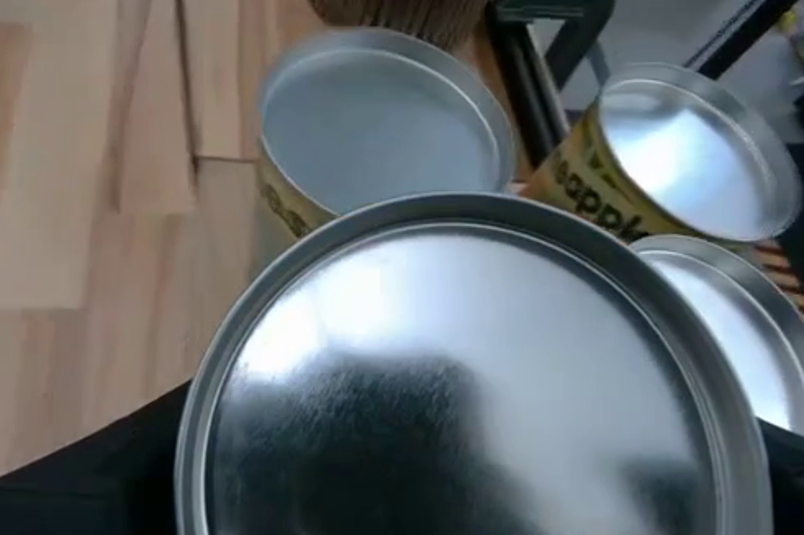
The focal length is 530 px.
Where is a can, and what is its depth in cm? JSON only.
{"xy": [470, 396], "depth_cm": 7.6}
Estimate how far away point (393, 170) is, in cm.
12.9
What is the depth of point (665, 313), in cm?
8.1
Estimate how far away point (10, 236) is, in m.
0.25
